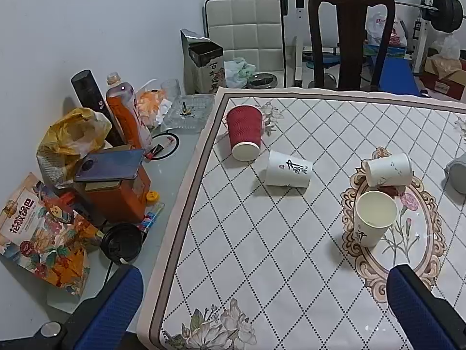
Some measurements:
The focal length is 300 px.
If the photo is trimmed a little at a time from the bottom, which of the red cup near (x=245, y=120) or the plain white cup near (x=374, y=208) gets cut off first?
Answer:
The plain white cup.
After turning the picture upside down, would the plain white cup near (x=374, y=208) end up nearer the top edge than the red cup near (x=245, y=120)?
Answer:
Yes.
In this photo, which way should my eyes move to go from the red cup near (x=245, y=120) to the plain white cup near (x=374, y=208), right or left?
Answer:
Right.
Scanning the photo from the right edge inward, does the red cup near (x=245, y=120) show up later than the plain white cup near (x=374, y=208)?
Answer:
Yes.
